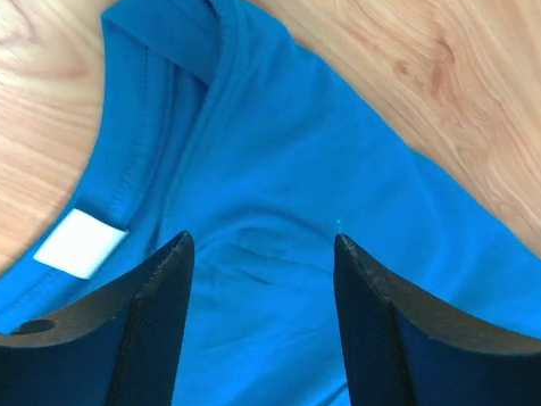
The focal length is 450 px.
| the spot at pixel (250,54) camera distance | 148 millimetres |
| measured depth of the collar at (224,46) | 139 millimetres |
| camera range to the spot at pixel (172,363) | 112 millimetres |
